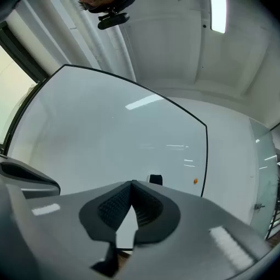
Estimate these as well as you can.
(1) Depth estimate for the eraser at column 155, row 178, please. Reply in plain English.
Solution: It's about 13 inches away.
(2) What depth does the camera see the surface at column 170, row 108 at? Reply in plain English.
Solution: Roughly 20 inches.
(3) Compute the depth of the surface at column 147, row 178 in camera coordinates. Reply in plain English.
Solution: Roughly 13 inches.
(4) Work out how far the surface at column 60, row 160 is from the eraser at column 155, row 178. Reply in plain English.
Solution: It's about 15 inches.
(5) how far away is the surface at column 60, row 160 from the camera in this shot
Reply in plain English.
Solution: It's roughly 9 inches from the lens.
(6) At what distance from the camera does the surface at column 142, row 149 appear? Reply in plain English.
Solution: That's 14 inches.
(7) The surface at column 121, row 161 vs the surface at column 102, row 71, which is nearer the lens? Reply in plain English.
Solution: The nearer one is the surface at column 121, row 161.
